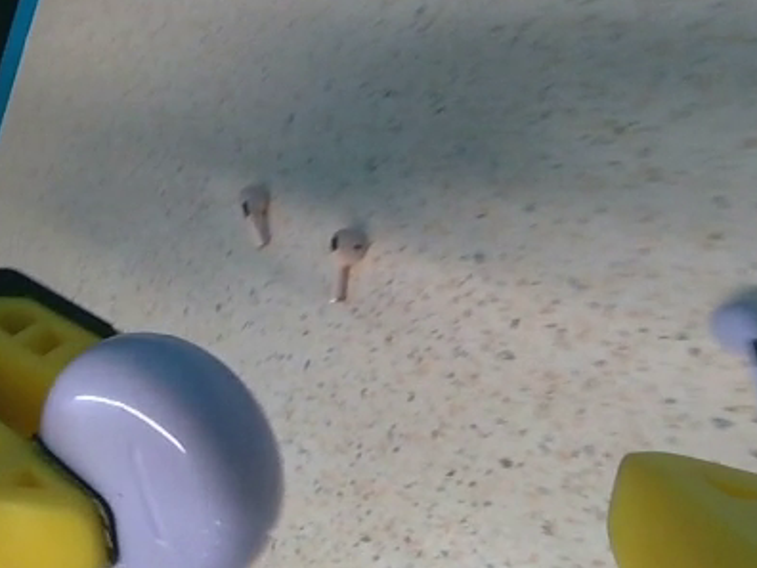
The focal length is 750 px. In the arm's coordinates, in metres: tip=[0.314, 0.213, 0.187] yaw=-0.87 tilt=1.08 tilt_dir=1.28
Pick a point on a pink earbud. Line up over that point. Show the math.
Pink earbud: pixel (259, 211)
Going straight down, the gripper lands at: (736, 489)
Gap right in the picture ≈ -0.188 m
Gap up in the picture ≈ 0.135 m
Picture right, in the arm's axes = (cos(yaw), sin(yaw)) = (cos(-0.87), sin(-0.87)) = (0.645, -0.764)
Picture up, in the arm's axes = (-sin(yaw), cos(yaw)) = (0.764, 0.645)
Move = gap right * picture right + gap up * picture up = -0.188 * (0.645, -0.764) + 0.135 * (0.764, 0.645) = (-0.018, 0.231) m
Target = tip + move = (0.314, 0.213) + (-0.018, 0.231) = (0.296, 0.444) m
Length of the move = sqrt((-0.018)^2 + 0.231^2) = 0.232 m
Lined up before the move (within 0.02 m)? 0.232 >= 0.02, so no
